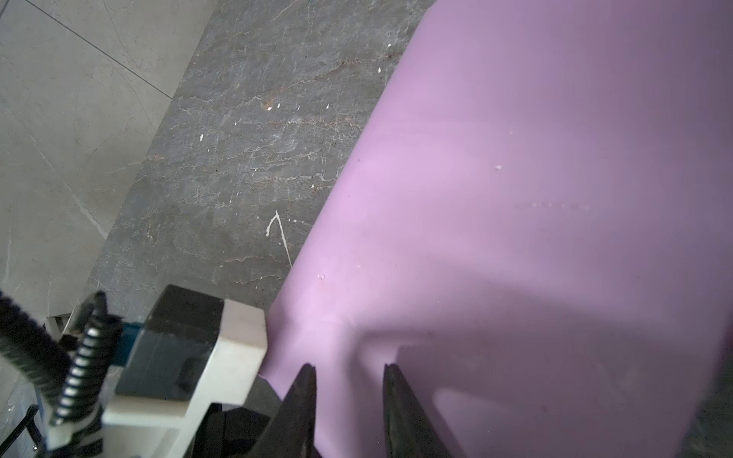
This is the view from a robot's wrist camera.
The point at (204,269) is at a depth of 287 millimeters.
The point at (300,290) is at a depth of 125 millimeters.
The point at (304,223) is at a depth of 235 millimeters.
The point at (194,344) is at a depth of 91 millimeters.
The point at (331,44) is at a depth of 277 millimeters.
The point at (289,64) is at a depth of 304 millimeters.
